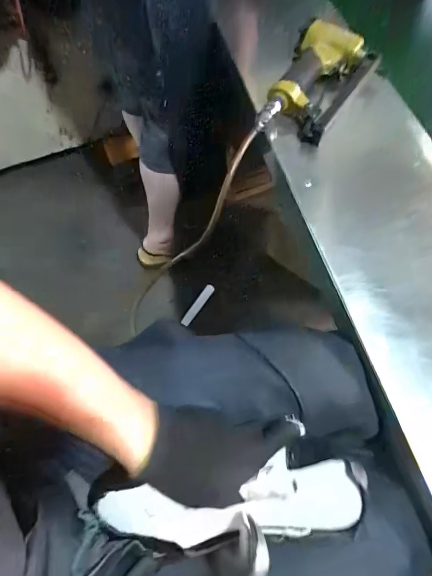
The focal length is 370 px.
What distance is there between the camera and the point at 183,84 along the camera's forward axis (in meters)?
0.71

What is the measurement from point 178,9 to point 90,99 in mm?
642

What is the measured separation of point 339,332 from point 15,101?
124.1cm

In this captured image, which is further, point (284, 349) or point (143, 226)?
point (143, 226)

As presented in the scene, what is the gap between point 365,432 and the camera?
1.219 ft

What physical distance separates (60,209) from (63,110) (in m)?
0.31

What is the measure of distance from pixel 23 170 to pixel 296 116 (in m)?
1.02

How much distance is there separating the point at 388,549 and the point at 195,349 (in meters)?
0.26

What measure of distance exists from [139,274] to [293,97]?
856mm

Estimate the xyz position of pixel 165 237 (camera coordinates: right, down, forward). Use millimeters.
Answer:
(-159, -159, 1141)

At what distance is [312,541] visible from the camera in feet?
1.05

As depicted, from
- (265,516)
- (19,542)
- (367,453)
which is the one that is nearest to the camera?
(19,542)

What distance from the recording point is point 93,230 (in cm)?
114.4

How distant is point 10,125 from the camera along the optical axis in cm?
125.7

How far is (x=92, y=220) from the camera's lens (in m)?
1.12

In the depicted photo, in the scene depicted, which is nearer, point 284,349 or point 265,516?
point 265,516

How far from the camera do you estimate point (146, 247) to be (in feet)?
3.87

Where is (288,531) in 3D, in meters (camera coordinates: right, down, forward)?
(0.063, 0.214, 0.321)

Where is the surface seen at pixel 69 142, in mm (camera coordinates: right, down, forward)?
(-504, -503, 1263)

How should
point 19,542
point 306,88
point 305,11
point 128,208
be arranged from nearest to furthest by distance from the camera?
point 19,542 → point 306,88 → point 305,11 → point 128,208

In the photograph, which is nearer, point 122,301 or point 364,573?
point 364,573

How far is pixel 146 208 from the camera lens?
1.08 meters

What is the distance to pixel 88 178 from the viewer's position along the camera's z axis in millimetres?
1040
